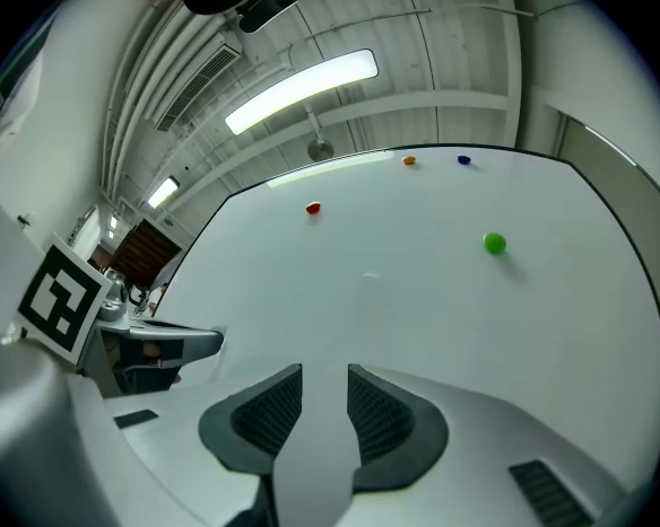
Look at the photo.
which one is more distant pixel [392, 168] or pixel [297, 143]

pixel [297, 143]

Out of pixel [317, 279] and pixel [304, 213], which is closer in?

pixel [317, 279]

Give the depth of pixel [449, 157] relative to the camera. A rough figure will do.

roughly 30 cm

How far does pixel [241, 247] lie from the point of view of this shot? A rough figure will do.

roughly 36 cm

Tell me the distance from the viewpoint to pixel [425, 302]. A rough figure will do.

roughly 16 cm

